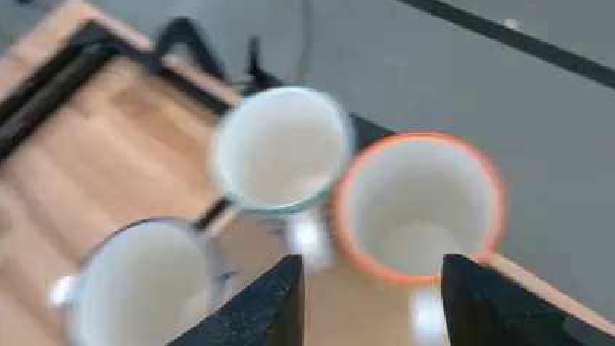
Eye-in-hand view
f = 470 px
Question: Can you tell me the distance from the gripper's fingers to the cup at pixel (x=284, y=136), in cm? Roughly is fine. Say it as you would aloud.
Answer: Twenty-one centimetres

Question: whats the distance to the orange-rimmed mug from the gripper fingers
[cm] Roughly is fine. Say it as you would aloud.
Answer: Twenty centimetres

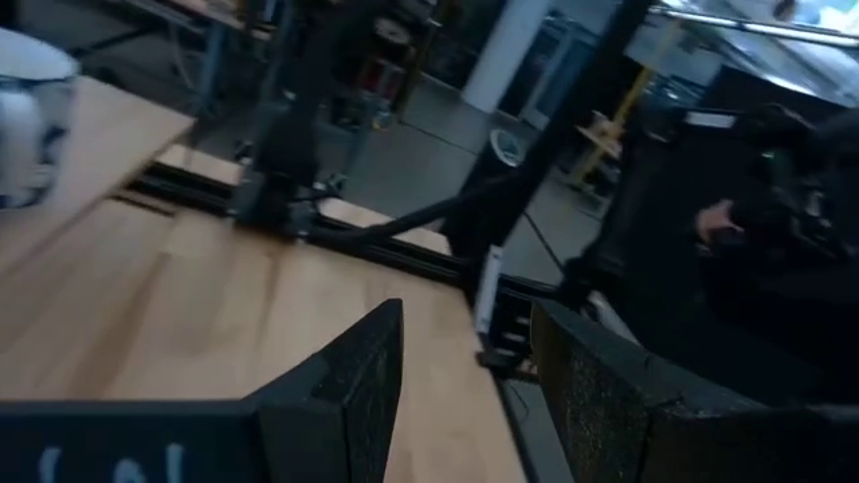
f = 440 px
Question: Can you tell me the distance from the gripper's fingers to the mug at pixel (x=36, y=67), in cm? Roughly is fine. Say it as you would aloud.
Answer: Thirty-five centimetres

